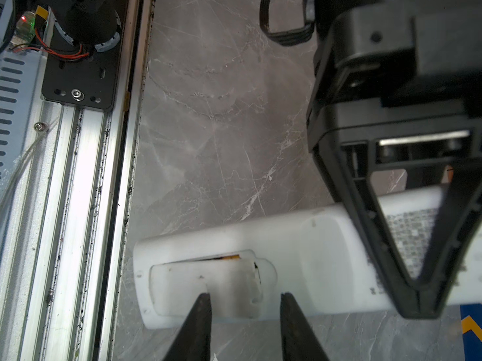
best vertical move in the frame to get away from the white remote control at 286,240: down
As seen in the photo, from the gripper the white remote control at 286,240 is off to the right.
